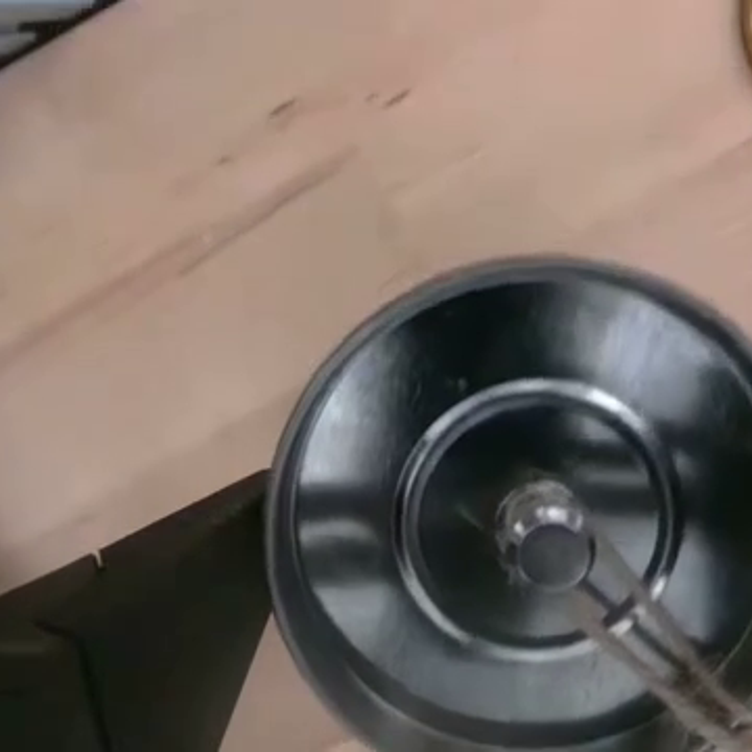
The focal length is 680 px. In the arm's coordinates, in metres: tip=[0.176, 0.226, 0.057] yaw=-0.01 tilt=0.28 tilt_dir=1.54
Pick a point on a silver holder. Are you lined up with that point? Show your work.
Silver holder: at (537, 523)
Going straight down, the gripper lands at: (534, 494)
Offset right in the picture ≈ -0.002 m
Offset up in the picture ≈ 0.003 m
Picture right, in the arm's axes = (cos(yaw), sin(yaw)) = (cos(-0.01), sin(-0.01)) = (1.000, -0.010)
Picture up, in the arm's axes = (-sin(yaw), cos(yaw)) = (0.010, 1.000)
Move = offset right × picture right + offset up × picture up = -0.002 × (1.000, -0.010) + 0.003 × (0.010, 1.000) = (-0.002, 0.003) m
Goal = tip + move = (0.176, 0.226) + (-0.002, 0.003) = (0.174, 0.229) m
Distance to move = √((-0.002)² + 0.003²) = 0.004 m
Lined up (within 0.02 m)? 0.004 < 0.02, so yes
